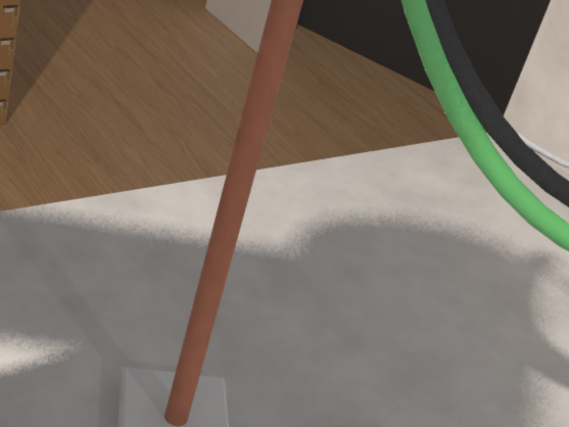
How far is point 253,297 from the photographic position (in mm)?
799

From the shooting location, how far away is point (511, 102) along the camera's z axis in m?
1.13

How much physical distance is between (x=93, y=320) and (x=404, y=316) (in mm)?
236

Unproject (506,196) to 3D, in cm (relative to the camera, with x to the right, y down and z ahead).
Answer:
(11.6, -0.9, 58.4)

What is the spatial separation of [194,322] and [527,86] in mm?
608

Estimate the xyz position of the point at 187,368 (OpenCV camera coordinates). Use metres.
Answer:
(-0.055, 0.088, 0.627)

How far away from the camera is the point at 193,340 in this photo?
61.6 centimetres

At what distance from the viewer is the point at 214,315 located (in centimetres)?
60.9

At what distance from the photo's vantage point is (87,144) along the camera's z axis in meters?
2.54

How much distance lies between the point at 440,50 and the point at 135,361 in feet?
1.00

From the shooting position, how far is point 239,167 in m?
0.55

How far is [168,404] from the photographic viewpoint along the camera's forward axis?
64.9 cm

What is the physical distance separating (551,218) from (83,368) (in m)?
0.30

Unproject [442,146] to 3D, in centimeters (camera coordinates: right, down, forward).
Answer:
(15.2, -6.4, 107.0)

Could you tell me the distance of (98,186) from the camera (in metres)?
2.41

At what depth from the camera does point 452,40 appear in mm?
528
